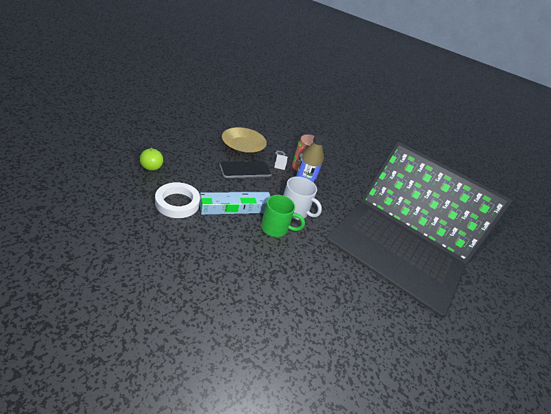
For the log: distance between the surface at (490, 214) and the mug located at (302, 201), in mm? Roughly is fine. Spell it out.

five hundred three millimetres

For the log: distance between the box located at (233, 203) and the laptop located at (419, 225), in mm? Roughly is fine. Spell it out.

five hundred thirty-six millimetres

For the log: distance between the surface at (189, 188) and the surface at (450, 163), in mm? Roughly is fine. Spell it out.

one thousand fifty-four millimetres

